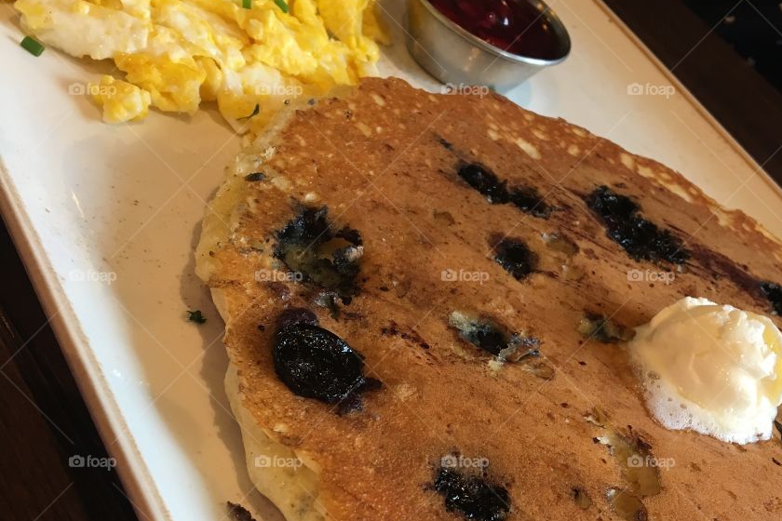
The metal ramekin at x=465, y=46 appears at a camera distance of 362 mm.
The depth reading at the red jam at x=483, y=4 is 382 mm.
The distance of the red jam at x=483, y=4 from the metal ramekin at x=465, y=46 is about 30 mm.
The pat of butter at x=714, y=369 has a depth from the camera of 274 mm.
